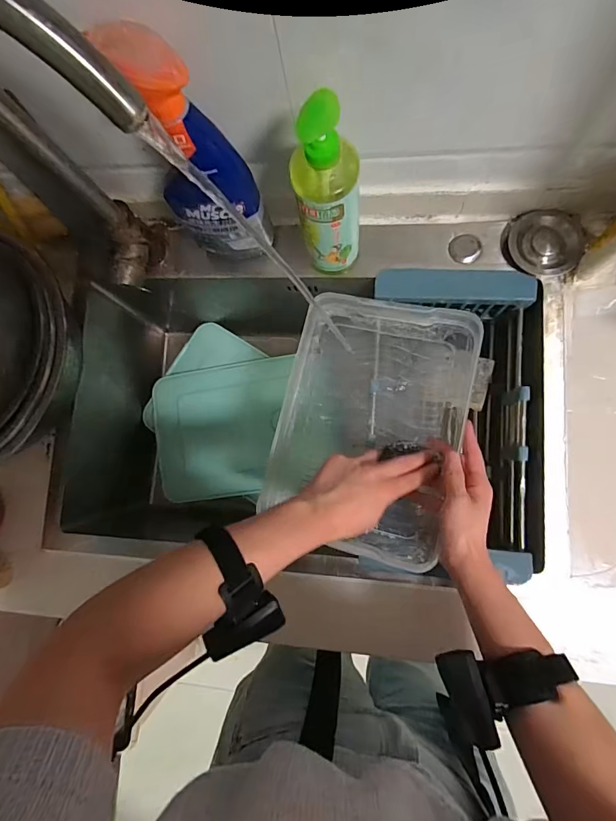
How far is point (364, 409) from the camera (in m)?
0.47
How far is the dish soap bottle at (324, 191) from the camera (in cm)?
41.2
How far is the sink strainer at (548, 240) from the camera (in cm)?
48.7
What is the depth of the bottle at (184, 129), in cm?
40.3
